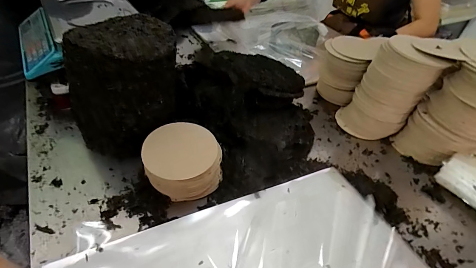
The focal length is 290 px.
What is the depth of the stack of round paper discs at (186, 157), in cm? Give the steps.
Edge pixels: (141, 157), (222, 157)
Real size ≈ 16.3 cm
Size in pixels = 222 − 141 = 81 px
Depth = focal length × real size ÷ size in pixels = 290 × 16.3 ÷ 81 = 58.4 cm
